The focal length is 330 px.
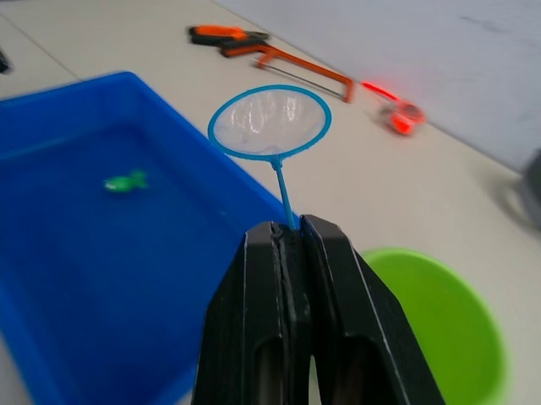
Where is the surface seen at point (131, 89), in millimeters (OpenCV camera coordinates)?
(-156, -123, 368)

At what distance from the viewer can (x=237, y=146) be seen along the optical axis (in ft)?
0.61

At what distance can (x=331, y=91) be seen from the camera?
0.59m

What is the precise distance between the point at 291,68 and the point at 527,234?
459 millimetres

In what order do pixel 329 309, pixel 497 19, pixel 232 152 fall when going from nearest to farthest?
pixel 329 309
pixel 232 152
pixel 497 19

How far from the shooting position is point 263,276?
6.4 cm

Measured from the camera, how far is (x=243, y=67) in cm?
59.0

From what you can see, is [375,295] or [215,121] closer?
[375,295]

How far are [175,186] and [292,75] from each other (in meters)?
0.36

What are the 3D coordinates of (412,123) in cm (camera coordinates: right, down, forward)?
(23.0, -12.3, 53.0)

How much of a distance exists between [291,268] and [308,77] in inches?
23.27

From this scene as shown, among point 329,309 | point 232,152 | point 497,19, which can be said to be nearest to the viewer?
point 329,309

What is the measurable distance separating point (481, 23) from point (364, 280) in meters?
0.57

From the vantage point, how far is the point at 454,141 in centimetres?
57.0

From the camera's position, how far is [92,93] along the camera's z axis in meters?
0.34

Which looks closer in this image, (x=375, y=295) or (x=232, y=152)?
(x=375, y=295)

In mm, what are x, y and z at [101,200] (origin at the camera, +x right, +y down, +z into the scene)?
(-167, 1, 324)

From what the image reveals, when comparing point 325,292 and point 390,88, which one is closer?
point 325,292

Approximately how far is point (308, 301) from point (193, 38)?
635mm

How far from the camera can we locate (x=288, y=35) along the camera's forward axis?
0.69m

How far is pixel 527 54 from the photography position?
464 mm

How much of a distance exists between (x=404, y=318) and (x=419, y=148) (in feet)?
1.73

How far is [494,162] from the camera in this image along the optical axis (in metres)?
0.55
